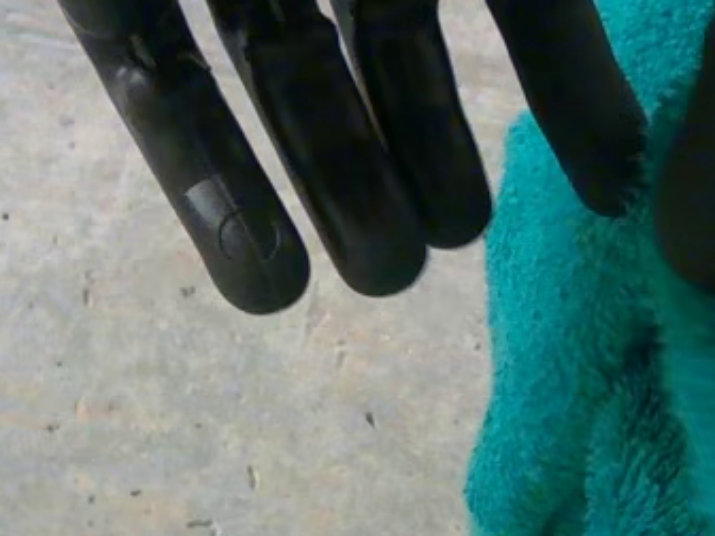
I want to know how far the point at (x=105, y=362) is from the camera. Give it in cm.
45.0 cm
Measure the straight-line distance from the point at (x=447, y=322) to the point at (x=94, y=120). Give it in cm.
24.1 cm
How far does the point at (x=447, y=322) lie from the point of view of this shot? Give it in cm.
46.6 cm
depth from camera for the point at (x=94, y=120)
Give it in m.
0.522 m
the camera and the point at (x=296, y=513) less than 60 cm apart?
yes
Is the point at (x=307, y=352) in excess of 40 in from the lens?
no
